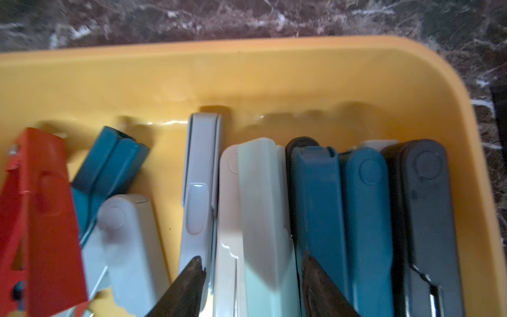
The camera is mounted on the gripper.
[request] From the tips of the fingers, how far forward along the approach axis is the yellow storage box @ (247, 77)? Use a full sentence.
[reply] Only counting the approach direction, the yellow storage box @ (247, 77) is forward of the fingertip plane by 3.1 in.
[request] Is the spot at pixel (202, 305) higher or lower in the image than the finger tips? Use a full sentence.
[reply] The spot at pixel (202, 305) is lower in the image.
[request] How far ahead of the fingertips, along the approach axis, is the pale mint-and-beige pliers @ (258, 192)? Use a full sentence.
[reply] Along the tool axis, the pale mint-and-beige pliers @ (258, 192) sits beyond the tool tip by 1.4 in.
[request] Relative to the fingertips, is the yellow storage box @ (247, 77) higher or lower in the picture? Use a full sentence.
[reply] In the picture, the yellow storage box @ (247, 77) appears higher than the fingertips.
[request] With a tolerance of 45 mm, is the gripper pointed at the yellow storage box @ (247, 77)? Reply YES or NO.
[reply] NO.
